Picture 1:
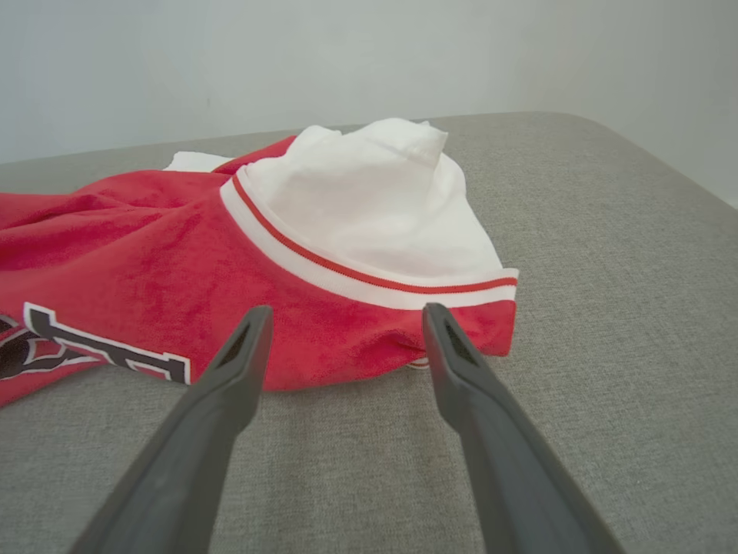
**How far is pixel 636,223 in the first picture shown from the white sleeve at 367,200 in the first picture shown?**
20.1 cm

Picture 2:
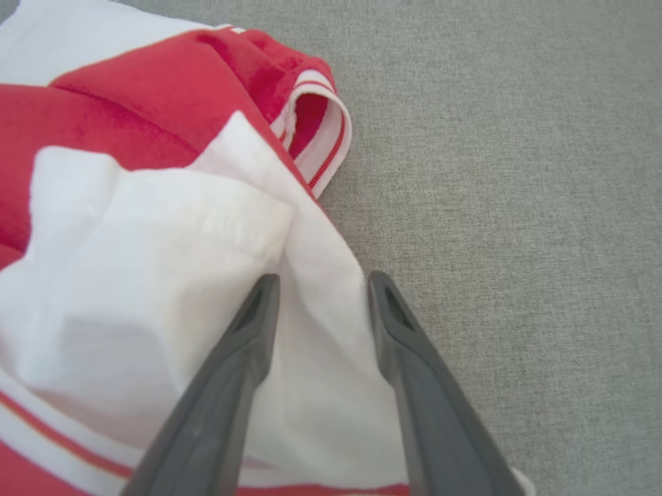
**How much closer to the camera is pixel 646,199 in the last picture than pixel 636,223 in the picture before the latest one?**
10.3 cm

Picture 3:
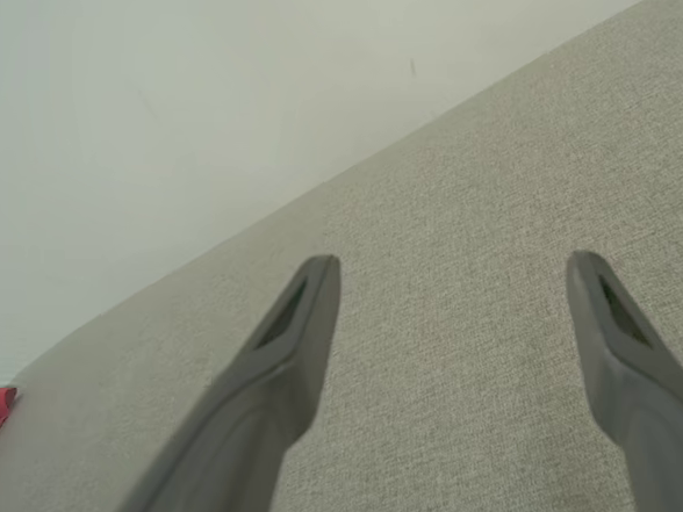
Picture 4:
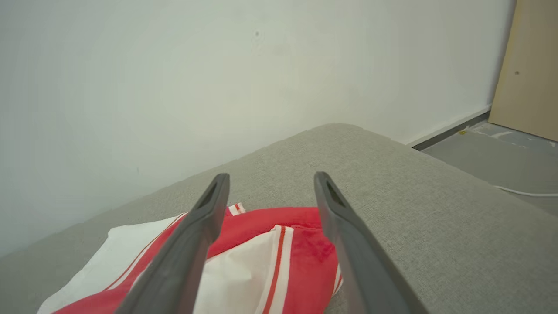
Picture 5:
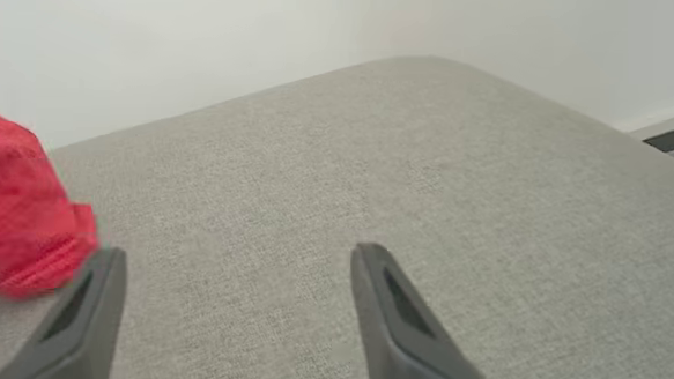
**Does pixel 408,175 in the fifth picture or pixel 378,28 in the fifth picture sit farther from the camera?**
pixel 378,28 in the fifth picture

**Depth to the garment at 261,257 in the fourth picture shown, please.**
16.8 cm

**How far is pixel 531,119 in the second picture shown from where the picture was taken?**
16.8 cm

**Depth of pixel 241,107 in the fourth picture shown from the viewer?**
53.8 cm

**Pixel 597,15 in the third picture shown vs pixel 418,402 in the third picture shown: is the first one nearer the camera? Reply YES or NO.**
NO

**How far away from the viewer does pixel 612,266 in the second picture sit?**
14.4 cm

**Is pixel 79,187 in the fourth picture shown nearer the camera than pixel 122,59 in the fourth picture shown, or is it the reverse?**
pixel 122,59 in the fourth picture shown

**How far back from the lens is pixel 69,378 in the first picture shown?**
17.3 cm

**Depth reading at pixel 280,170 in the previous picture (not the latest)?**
34.2 cm

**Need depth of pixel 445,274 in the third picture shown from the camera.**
27.4 cm

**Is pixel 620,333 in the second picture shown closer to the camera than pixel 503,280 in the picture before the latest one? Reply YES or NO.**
YES

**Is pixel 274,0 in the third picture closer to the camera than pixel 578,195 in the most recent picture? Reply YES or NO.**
NO

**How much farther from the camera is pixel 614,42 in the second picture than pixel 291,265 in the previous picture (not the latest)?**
2.9 cm

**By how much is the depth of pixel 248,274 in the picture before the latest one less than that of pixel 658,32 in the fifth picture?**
70.8 cm

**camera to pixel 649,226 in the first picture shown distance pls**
25.8 cm

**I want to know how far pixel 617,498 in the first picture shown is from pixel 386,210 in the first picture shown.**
15.0 cm

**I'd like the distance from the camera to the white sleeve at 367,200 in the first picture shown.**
17.6 cm

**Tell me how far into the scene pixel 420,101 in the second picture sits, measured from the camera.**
16.7 cm

